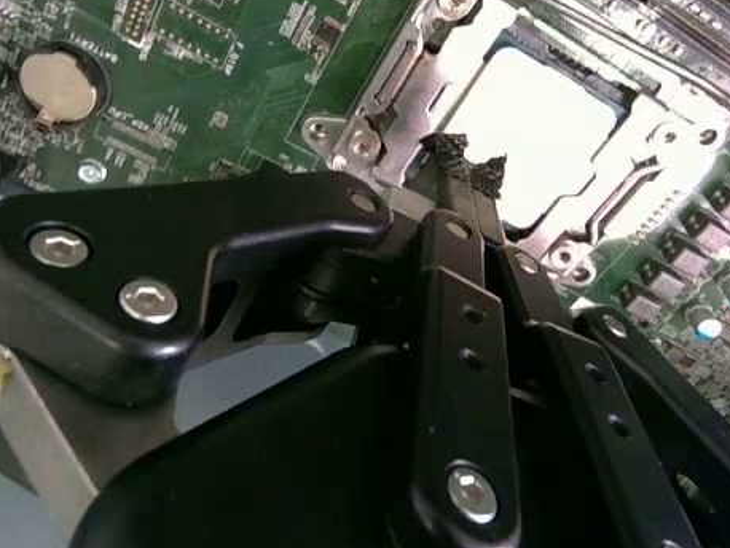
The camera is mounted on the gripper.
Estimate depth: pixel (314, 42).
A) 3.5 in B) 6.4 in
B) 6.4 in
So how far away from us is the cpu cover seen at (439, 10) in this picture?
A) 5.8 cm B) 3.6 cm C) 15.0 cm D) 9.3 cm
C) 15.0 cm
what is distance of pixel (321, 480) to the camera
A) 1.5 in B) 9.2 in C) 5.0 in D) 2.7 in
D) 2.7 in
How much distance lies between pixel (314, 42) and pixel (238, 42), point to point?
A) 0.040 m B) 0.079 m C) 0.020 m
C) 0.020 m
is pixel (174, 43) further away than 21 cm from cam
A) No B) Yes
A) No
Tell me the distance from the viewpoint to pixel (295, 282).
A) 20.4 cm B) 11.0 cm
B) 11.0 cm
